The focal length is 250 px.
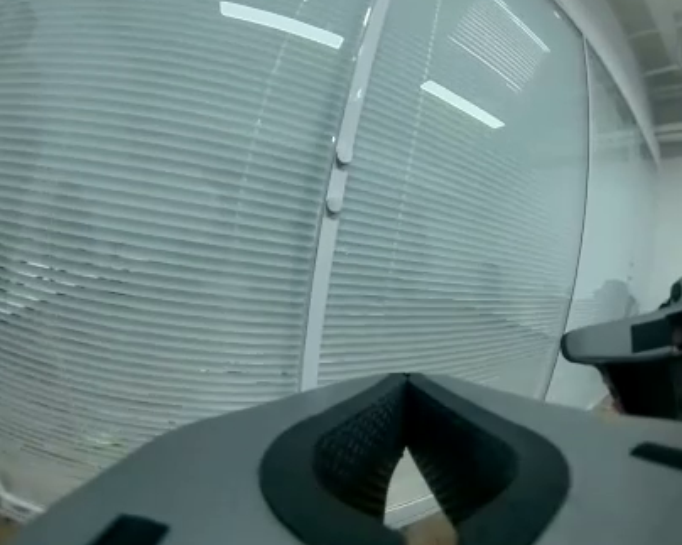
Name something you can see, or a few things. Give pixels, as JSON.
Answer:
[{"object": "blinds", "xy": [144, 201]}]

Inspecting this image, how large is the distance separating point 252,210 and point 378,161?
30.9cm

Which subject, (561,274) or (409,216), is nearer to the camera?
(409,216)

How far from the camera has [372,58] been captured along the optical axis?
0.51 m

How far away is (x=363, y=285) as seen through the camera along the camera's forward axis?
0.61 meters

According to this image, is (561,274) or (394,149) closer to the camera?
(394,149)

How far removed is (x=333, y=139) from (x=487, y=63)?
0.65 metres

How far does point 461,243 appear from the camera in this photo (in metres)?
0.68

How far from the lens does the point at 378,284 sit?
2.057 feet

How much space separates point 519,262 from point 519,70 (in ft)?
2.54

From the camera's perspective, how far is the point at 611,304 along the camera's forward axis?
123.8 cm

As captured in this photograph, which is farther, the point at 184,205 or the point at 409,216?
the point at 409,216

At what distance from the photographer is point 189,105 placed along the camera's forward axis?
0.45 metres

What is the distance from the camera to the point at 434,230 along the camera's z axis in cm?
64.7

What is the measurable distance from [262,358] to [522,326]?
0.93 metres

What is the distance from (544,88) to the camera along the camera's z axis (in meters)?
0.69

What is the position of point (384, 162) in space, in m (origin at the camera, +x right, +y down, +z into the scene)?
(0.097, -0.265, 0.573)

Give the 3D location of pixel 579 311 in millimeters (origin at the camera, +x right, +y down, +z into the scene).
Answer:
(1300, 259, 1030)
